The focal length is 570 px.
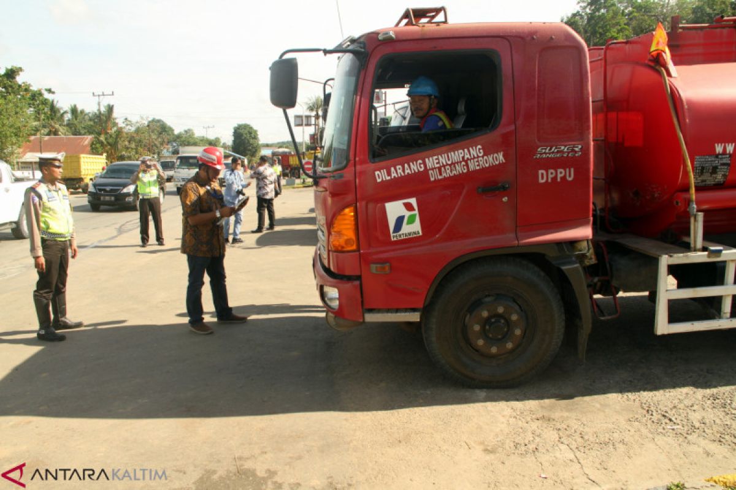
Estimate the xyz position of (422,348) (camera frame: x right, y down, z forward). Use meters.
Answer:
(0.49, 0.93, 5.05)

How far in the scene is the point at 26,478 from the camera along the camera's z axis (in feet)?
10.5

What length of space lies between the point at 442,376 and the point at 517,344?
67cm

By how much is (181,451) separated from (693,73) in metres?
4.47

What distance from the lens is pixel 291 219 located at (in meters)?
16.2

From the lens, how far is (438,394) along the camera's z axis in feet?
13.6

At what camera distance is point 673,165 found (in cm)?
411

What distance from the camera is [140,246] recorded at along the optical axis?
37.6ft

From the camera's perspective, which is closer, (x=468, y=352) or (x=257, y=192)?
(x=468, y=352)

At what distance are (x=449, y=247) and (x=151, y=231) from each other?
455 inches

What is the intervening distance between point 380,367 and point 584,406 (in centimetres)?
161

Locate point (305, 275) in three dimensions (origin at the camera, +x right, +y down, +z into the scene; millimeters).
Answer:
(-921, 449, 8367)

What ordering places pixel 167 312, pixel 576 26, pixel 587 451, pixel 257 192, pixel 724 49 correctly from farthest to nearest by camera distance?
pixel 576 26 → pixel 257 192 → pixel 167 312 → pixel 724 49 → pixel 587 451

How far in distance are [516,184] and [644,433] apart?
5.79ft

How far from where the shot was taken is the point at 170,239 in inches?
482

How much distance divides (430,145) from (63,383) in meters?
3.46

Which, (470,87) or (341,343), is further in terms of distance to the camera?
(341,343)

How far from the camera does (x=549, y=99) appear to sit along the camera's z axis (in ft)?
12.6

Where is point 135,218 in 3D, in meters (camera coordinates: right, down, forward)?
(-7.05, -0.81, 17.19)

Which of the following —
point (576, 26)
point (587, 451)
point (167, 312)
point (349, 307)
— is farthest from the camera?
point (576, 26)

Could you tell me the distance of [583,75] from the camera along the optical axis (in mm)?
3850

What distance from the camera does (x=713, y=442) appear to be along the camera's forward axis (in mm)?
3344
